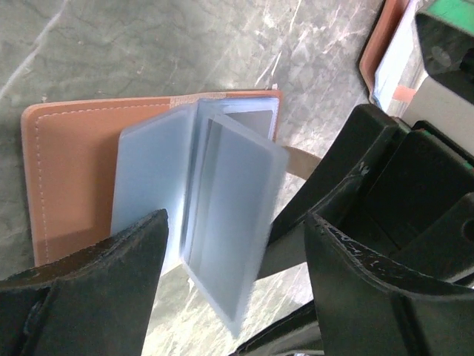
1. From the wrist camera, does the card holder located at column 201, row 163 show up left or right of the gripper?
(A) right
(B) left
B
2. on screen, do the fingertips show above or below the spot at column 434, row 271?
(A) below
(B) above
B
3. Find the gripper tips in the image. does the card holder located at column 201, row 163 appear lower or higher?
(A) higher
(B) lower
A
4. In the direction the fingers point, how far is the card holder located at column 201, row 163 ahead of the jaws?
0.019 metres
